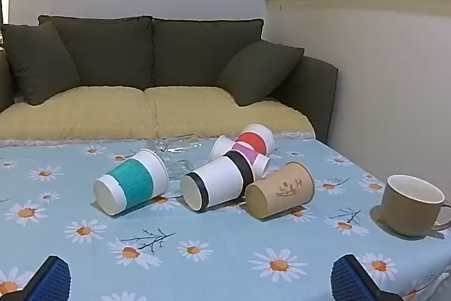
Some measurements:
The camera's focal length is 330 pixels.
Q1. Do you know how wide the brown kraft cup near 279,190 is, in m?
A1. 0.061 meters

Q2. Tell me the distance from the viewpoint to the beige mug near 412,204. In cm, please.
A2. 39.5 centimeters

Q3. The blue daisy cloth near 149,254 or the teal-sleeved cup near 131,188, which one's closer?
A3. The blue daisy cloth

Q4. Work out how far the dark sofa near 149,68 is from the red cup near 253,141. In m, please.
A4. 1.026 meters

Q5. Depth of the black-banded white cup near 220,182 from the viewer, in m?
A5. 0.463 meters

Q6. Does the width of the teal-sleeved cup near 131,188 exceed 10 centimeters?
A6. No

